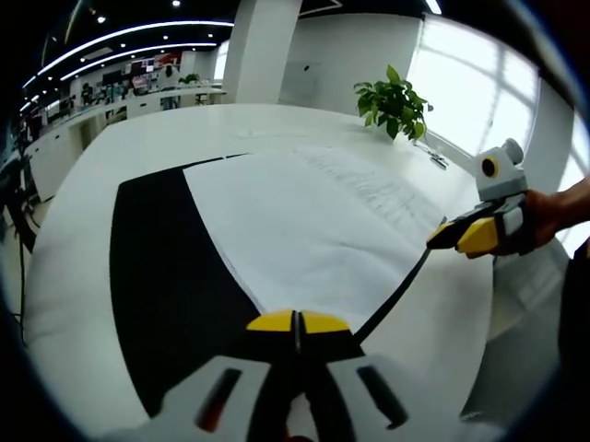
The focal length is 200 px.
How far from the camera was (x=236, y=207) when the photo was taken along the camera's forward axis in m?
0.205

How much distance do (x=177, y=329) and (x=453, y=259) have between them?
337 mm

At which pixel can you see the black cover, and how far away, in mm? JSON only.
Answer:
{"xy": [167, 276], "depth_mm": 126}

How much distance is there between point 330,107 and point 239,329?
3156mm

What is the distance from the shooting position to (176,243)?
0.153 metres

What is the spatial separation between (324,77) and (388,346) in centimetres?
333.4

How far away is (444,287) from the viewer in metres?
0.173

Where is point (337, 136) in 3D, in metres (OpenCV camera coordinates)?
(0.133, -0.278, 0.588)

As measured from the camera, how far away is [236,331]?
0.365 ft

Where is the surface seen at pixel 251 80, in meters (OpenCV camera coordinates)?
(-0.644, -1.959, 2.132)

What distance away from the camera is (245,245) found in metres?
0.168

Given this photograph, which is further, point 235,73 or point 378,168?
point 235,73

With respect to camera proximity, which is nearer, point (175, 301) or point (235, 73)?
point (175, 301)

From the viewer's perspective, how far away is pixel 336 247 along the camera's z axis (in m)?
0.183

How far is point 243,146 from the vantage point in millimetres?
357

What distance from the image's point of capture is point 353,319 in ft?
0.425

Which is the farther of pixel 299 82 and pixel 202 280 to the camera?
pixel 299 82

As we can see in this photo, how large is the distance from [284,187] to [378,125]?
735 millimetres
